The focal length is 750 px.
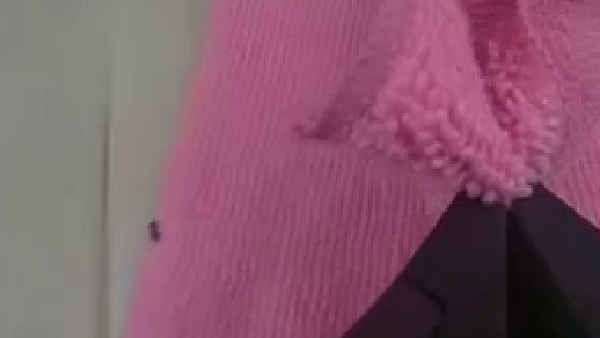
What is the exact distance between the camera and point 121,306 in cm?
17.5

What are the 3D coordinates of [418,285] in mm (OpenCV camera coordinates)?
(12, 11, 73)

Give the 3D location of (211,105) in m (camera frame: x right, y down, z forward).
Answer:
(-0.022, -0.017, 0.199)

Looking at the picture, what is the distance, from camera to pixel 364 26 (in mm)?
210

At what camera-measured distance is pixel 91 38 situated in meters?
0.209

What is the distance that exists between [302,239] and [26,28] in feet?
0.312

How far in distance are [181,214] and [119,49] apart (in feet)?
0.171

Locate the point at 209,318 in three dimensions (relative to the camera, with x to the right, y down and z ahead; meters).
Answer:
(-0.018, 0.032, 0.172)

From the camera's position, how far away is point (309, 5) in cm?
21.5

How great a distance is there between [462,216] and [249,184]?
103 millimetres

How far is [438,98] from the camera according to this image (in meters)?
0.110

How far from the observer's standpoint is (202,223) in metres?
0.184

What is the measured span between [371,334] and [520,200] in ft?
0.128

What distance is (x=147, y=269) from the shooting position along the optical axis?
0.587 feet

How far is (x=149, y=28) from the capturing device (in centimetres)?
21.2

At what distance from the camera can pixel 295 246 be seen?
18.0cm

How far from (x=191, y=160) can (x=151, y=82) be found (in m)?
0.026

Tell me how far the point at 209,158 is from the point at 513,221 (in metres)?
0.114
